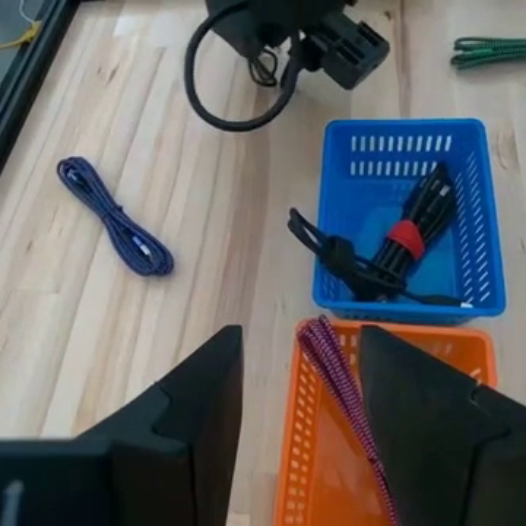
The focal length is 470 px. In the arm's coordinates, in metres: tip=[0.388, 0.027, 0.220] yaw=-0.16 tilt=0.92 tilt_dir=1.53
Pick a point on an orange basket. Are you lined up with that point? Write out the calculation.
Orange basket: pixel (322, 456)
Where the gripper would land if lowered vertically: (334, 485)
Error right in the picture ≈ -0.007 m
Error up in the picture ≈ 0.017 m
Picture right, in the arm's axes = (cos(yaw), sin(yaw)) = (cos(-0.16), sin(-0.16)) = (0.987, -0.159)
Picture up, in the arm's axes = (-sin(yaw), cos(yaw)) = (0.159, 0.987)
Move = error right · picture right + error up · picture up = -0.007 · (0.987, -0.159) + 0.017 · (0.159, 0.987) = (-0.004, 0.018) m
Goal = tip + move = (0.388, 0.027) + (-0.004, 0.018) = (0.384, 0.045) m
Distance to move = √((-0.004)² + 0.018²) = 0.018 m
Lined up (within 0.02 m)? 0.018 < 0.02, so yes
